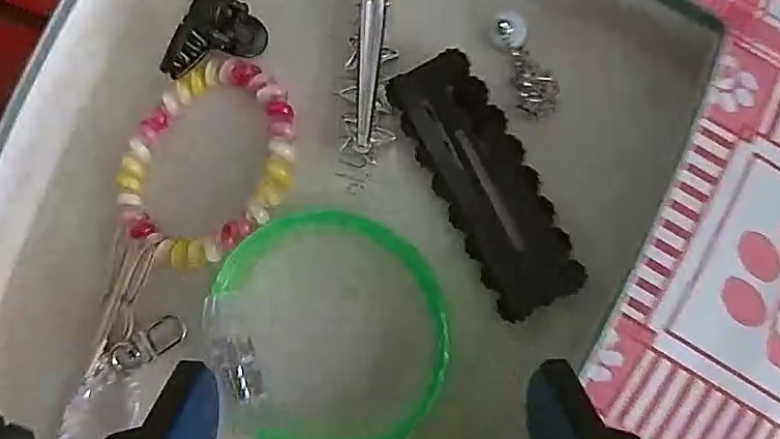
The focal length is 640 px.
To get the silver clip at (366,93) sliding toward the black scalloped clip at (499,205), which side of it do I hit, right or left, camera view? left
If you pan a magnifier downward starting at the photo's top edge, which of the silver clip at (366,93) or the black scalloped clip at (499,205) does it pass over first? the silver clip
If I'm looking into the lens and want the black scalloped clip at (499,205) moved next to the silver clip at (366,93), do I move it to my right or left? right
